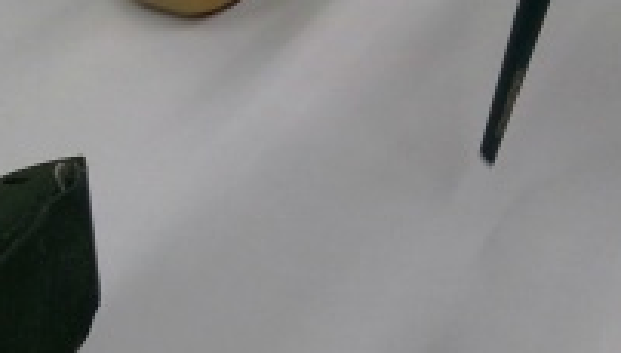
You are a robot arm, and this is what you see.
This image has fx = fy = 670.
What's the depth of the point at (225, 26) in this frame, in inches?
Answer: I'd estimate 10.7 in.
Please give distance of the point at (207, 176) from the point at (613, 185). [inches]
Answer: Straight line: 5.4 in.
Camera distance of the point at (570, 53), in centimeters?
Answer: It's 26.4 cm away.
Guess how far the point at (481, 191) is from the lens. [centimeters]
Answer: Roughly 22.0 cm from the viewpoint.
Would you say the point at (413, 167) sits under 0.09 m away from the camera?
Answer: No.
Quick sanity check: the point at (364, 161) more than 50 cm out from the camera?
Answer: No.
